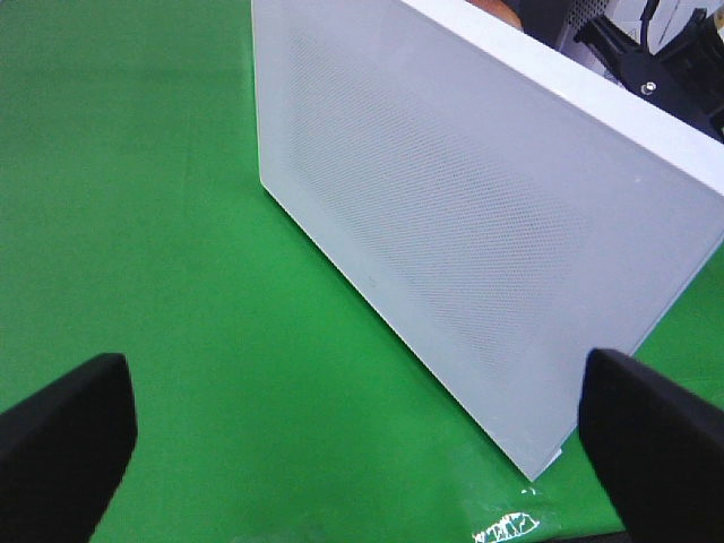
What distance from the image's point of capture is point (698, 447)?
0.085 meters

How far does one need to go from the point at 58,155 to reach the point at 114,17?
0.980 feet

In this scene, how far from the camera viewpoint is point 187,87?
2.165ft

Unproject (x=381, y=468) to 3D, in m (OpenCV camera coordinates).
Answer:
(0.014, 0.145, 0.366)

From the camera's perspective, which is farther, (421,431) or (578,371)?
(421,431)

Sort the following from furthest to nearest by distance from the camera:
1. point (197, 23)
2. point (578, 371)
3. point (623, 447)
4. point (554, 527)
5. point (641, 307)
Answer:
point (197, 23)
point (554, 527)
point (578, 371)
point (641, 307)
point (623, 447)

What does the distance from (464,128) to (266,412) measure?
241 mm

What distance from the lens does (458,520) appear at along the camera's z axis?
1.134 ft

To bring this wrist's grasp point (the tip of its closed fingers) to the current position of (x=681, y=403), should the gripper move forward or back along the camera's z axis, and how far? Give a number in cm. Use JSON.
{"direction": "back", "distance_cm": 2.7}

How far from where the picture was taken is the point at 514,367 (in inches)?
12.24

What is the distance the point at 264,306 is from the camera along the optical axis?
0.450 meters

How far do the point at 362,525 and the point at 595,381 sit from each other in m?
0.271

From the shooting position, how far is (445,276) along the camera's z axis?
1.079 feet

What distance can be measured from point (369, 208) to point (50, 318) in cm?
26.6

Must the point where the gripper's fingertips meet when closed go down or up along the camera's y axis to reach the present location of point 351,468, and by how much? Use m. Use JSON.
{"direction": "down", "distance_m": 0.113}

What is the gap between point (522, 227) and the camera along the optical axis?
10.20 inches

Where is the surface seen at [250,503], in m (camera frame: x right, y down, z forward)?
(-0.068, 0.159, 0.348)

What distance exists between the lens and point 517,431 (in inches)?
13.27

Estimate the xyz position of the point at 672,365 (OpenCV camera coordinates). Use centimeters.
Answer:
(23.9, 9.1, 43.1)

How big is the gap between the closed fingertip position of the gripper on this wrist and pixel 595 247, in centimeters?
14.8

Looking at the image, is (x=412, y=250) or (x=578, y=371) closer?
(x=578, y=371)

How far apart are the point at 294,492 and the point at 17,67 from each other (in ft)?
2.015

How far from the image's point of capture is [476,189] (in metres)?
0.274

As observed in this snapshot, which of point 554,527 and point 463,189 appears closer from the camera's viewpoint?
point 463,189

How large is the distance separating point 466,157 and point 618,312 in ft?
0.318

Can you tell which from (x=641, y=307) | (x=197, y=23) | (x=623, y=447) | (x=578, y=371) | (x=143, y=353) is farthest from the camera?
(x=197, y=23)

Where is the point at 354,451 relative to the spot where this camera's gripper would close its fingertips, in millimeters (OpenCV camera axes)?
(-3, 105, 252)
